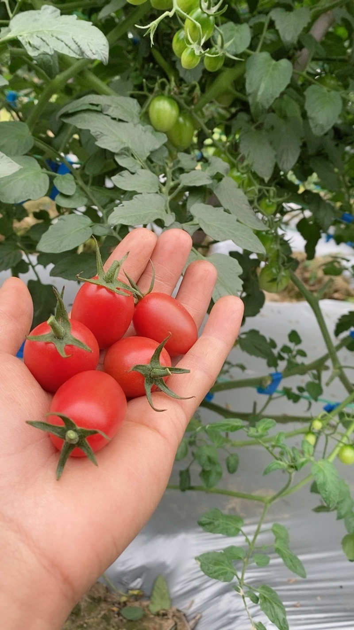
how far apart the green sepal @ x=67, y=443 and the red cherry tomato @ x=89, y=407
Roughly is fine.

About 1 inch apart.

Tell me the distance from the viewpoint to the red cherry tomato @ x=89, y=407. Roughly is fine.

Looks like 13 inches.

